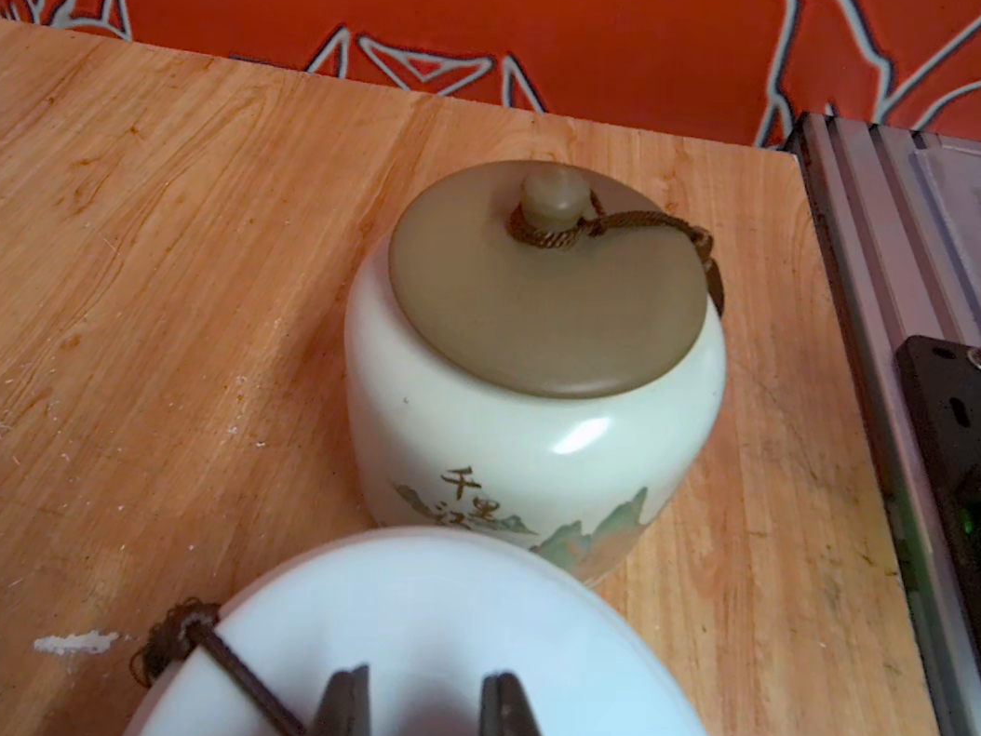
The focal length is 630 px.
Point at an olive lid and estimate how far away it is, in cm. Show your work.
Position in the image: (566, 310)
Endpoints: (395, 228), (700, 329)
Span in the image = √((700 − 395)² + (329 − 228)²) = 321 px
Actual span ≈ 9.5 cm
Depth = focal length × actual span ÷ span in the image = 630 × 9.5 ÷ 321 = 18.6 cm
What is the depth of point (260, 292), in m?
0.324
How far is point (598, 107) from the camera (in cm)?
50.6
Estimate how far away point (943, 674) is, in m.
0.228
